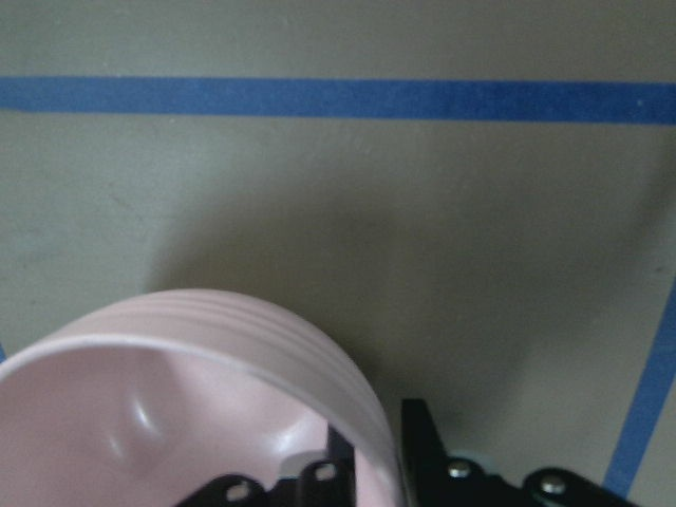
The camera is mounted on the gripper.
please estimate depth for the point at 89,392 Answer: It's roughly 157mm from the lens.
dist the point at 512,229 to the point at 459,444? Answer: roughly 84mm
Would you say the point at 459,444 sits under 400mm away from the camera? Answer yes or no. Answer: yes
Depth check: which is nearer the camera, the point at 177,32 or the point at 304,425? Answer: It looks like the point at 177,32 is nearer.
Estimate how far from the lens the point at 89,134 is. Answer: Its depth is about 141mm.
I'd like the distance from the camera to the point at 512,229. Answer: Roughly 136mm from the viewpoint.
Estimate the distance from the camera to the point at 485,27. Answer: Depth: 114mm.
Let me check the distance from the point at 304,425 to the point at 177,32. Answer: Around 130mm.
